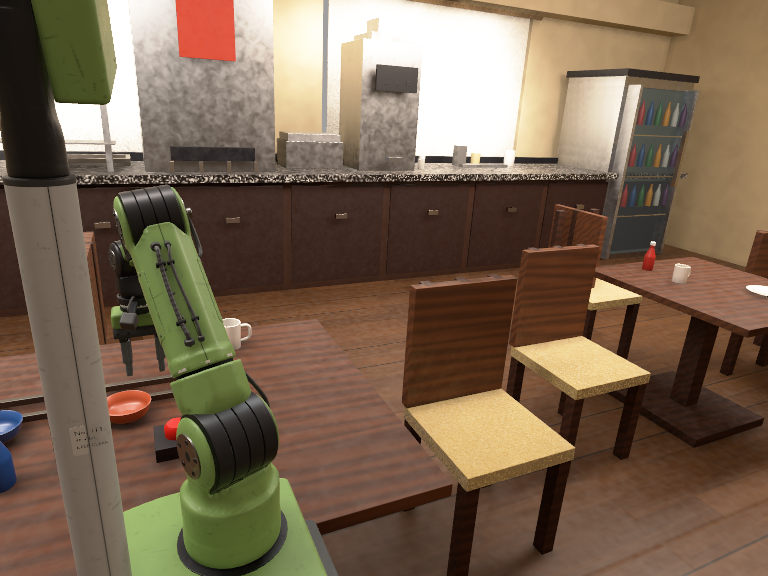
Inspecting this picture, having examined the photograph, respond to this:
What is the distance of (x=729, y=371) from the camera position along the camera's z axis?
3.356m

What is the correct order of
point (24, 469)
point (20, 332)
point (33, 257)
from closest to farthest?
point (33, 257)
point (24, 469)
point (20, 332)

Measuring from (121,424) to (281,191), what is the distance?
10.035 ft

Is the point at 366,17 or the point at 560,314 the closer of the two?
the point at 560,314

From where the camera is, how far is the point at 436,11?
5.183 metres

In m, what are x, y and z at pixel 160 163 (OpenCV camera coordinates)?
(-1.632, -0.909, 3.790)

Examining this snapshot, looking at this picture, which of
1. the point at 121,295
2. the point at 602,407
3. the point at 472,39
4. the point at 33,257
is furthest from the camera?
the point at 472,39

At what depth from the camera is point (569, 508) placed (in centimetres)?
215.2

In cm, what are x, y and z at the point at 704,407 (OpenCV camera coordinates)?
(177.8, 66.3, 287.9)

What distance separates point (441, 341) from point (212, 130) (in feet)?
9.203

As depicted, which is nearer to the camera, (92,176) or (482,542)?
(482,542)

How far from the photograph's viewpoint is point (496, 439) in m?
1.804

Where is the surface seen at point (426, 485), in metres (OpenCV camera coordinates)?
(0.095, 0.440, 1.156)

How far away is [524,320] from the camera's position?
248.5 cm

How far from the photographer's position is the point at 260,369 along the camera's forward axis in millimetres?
1613

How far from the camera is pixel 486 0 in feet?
16.773

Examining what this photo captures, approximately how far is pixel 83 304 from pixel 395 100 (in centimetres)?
433.0

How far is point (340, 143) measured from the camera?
4448 mm

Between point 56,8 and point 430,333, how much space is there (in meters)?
1.599

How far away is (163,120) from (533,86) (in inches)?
162.65

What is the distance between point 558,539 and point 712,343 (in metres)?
1.502

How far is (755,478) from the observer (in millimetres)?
2399

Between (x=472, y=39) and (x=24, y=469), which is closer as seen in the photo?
(x=24, y=469)
